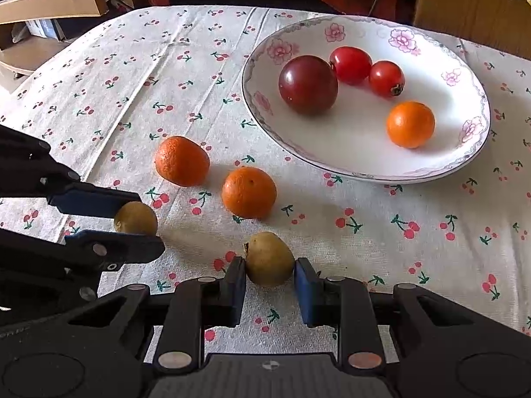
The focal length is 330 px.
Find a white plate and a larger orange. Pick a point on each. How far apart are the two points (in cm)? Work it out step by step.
White plate: at (347, 142), depth ≈ 21.4 cm
Larger orange: at (249, 193), depth ≈ 18.1 cm
Gap across the image ≈ 7.1 cm
Depth gap = 21.4 − 18.1 = 3.3 cm
Straight-line distance = √(gap across the image² + depth gap²) = √(7.1² + 3.3²) = 7.8 cm
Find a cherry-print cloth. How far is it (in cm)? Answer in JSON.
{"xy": [514, 236], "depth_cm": 16.9}
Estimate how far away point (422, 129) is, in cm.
18.8
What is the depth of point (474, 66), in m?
0.258
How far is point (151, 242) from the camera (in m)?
0.160
